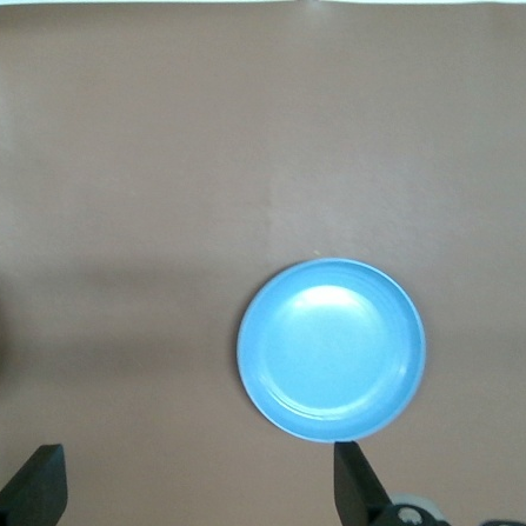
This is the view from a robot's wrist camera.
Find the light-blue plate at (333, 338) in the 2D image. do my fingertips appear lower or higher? lower
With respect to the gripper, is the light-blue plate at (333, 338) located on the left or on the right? right
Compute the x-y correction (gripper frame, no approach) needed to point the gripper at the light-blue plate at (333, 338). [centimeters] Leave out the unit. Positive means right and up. [12.6, -3.7]
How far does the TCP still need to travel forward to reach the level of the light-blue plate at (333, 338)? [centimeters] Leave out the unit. 32.8
